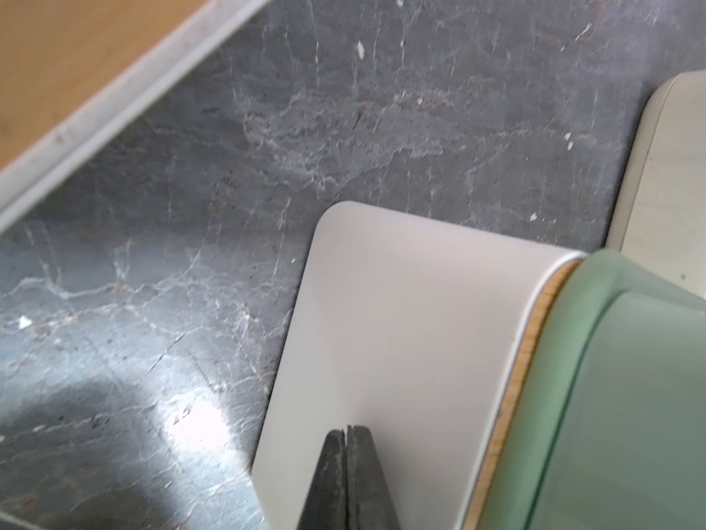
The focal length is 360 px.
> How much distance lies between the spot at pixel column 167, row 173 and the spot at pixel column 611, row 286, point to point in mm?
From the spot at pixel column 167, row 173 to the spot at pixel column 611, row 286 it is 124 millimeters.
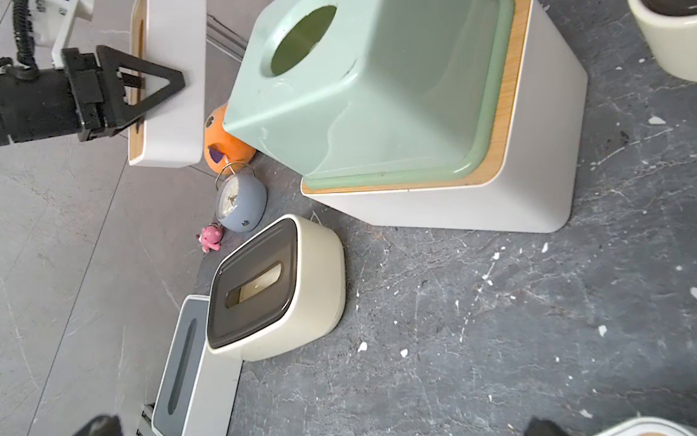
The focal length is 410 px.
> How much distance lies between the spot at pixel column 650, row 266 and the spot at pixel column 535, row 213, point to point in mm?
From the spot at pixel column 650, row 266 to the spot at pixel column 535, row 213 it is 68 millimeters.
